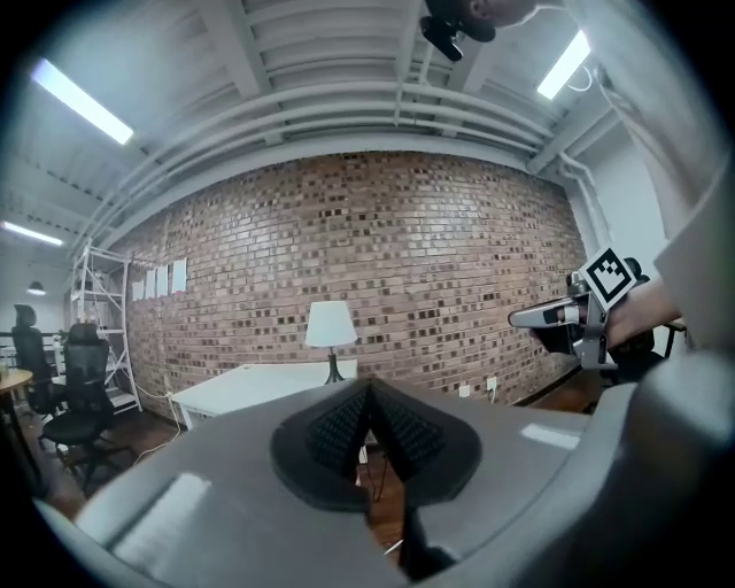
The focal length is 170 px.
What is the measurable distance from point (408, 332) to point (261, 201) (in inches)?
58.89

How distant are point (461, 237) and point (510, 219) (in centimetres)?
63.1

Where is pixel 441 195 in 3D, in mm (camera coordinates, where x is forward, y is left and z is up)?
(1215, -610, 777)

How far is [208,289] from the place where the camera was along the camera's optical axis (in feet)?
3.550

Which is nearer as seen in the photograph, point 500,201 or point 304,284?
point 304,284

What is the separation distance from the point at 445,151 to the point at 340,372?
200.8 cm

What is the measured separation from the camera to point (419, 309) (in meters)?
1.116

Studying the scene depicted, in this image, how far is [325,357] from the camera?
106.6 centimetres

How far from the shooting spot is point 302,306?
3.595 ft

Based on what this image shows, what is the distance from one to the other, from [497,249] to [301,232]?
5.029ft

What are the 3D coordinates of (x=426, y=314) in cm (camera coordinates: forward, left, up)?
(111.4, -40.9, -14.6)

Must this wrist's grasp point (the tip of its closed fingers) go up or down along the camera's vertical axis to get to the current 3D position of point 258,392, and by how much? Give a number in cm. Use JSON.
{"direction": "down", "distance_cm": 38.3}

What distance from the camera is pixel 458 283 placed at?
1143 millimetres

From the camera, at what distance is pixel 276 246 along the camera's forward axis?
113.1 centimetres

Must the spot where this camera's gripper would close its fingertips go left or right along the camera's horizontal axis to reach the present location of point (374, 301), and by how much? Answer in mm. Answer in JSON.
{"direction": "right", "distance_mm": 53}

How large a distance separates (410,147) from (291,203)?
1.164m

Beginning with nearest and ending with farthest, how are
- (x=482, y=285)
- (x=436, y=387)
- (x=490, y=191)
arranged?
(x=436, y=387) → (x=482, y=285) → (x=490, y=191)

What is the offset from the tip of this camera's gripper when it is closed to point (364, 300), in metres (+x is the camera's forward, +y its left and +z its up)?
(1.001, 0.014, 0.001)

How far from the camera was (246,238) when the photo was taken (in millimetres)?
1132

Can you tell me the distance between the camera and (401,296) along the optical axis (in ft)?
3.677

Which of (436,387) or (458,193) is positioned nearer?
(436,387)

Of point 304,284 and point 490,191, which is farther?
point 490,191

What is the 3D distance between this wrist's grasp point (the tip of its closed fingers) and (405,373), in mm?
1108

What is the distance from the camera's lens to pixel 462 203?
121.4 centimetres

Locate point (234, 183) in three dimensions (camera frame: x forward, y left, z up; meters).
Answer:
(1.186, 1.185, 0.993)

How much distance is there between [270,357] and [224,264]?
2.609 ft

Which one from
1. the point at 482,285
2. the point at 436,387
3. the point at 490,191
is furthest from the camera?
the point at 490,191
